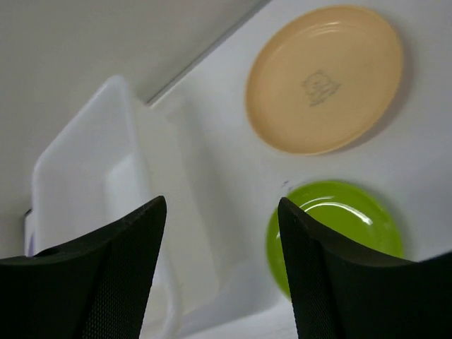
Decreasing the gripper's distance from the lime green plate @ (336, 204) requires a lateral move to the right.
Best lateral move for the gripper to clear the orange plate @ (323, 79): left.
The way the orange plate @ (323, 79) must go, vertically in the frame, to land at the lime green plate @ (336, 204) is down.
